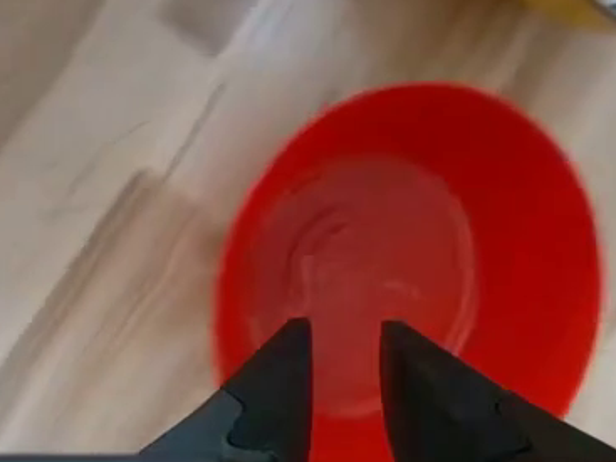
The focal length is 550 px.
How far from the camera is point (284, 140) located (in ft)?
0.577

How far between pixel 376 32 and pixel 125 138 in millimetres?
89

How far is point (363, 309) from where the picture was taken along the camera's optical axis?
0.180 meters

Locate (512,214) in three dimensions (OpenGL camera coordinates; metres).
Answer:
(0.065, 0.005, -0.173)

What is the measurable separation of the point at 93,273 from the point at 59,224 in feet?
0.055

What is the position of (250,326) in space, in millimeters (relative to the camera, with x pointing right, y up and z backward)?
(-18, -30, -171)

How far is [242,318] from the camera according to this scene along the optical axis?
0.170 metres

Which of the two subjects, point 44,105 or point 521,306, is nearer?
point 44,105

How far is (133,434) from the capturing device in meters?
0.166

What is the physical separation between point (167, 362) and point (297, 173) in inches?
2.81

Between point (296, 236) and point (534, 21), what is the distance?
124 millimetres

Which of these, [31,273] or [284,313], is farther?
[284,313]

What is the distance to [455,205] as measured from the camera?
182 millimetres

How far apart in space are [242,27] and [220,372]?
0.107 m

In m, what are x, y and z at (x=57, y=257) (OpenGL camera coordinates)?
(-0.072, -0.008, -0.154)

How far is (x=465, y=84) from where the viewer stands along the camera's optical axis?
0.199 metres

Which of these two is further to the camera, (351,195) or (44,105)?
(351,195)

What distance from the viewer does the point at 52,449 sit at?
6.21 inches

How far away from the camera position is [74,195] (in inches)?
6.09

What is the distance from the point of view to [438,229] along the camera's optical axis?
18.3cm
